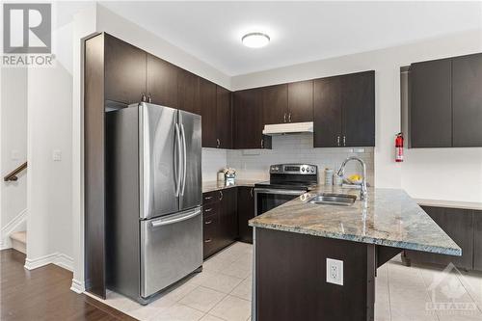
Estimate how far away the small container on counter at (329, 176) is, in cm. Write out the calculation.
Edge pixels: (329, 168), (329, 185)
True size ≈ 24.5 cm
Size in the image = 185 − 168 = 17 px
Focal length ≈ 250 px
Distance = focal length × true size / size in the image = 250 × 24.5 / 17 = 360.3 cm
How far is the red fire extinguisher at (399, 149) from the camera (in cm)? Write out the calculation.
Edge pixels: (399, 132), (399, 162)
True size ≈ 37.0 cm
Size in the image = 162 − 132 = 30 px
Distance = focal length × true size / size in the image = 250 × 37.0 / 30 = 308.3 cm
